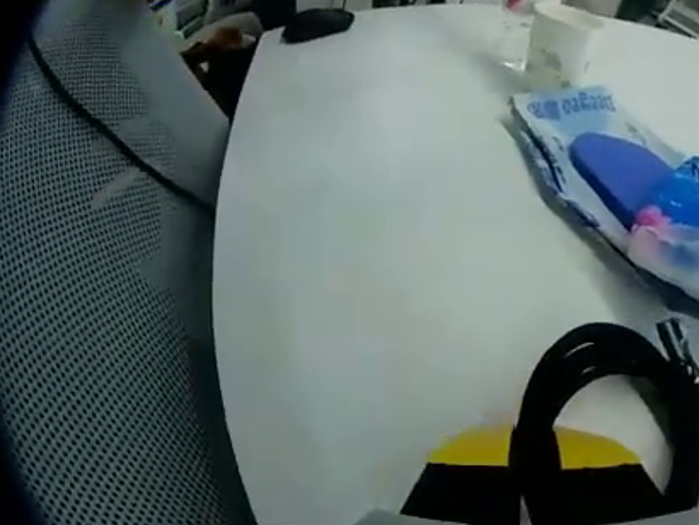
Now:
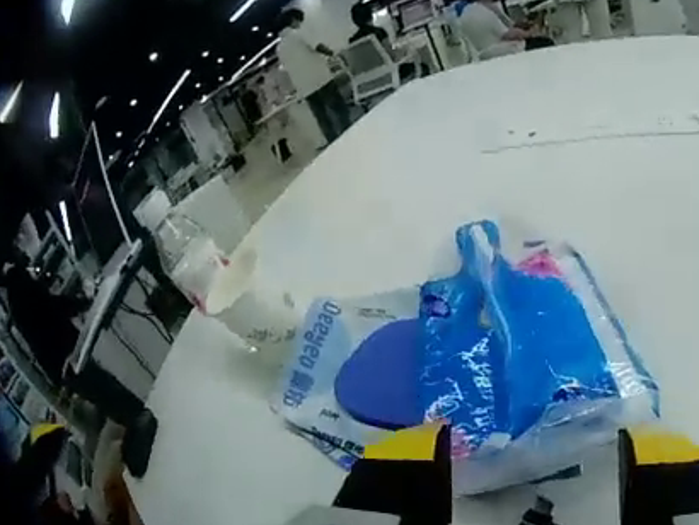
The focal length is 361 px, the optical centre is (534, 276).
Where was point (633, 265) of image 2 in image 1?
hidden
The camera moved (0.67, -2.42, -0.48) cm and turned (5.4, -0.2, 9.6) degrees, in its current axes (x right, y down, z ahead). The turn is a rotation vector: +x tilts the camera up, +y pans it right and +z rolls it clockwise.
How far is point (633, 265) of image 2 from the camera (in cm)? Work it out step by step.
Same point in image 1: hidden, so can't triangulate
Depth by eye ≈ 24.4 cm
